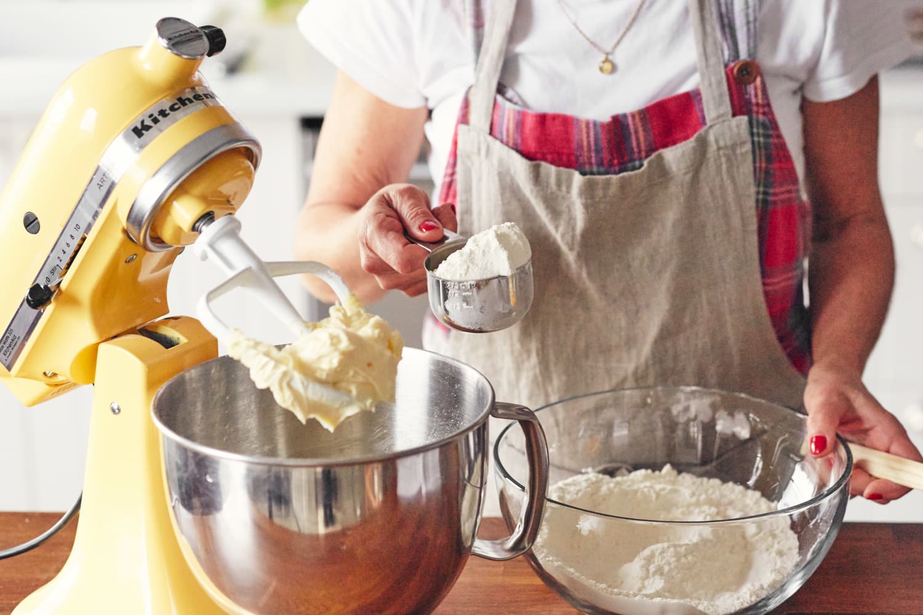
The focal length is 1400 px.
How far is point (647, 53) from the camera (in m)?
1.204
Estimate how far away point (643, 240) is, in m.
1.194
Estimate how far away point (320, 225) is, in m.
1.294
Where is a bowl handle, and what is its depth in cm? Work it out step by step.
Position in the image: (531, 491)
Opposite edges: (511, 559), (533, 413)
Span in the image = sqrt((533 - 511)^2 + (559 - 413)^2) = 148 px
Physical span: about 9.4 cm
Distance = focal length * physical span / span in the image = 1400 * 9.4 / 148 = 88.9 cm
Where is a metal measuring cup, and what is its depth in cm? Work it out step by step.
Position in the image: (474, 293)
Opposite edges: (404, 235), (524, 315)
Span in the image = sqrt((524 - 404)^2 + (315 - 235)^2) = 144 px
Physical span: about 10.9 cm
Distance = focal length * physical span / span in the image = 1400 * 10.9 / 144 = 106.0 cm
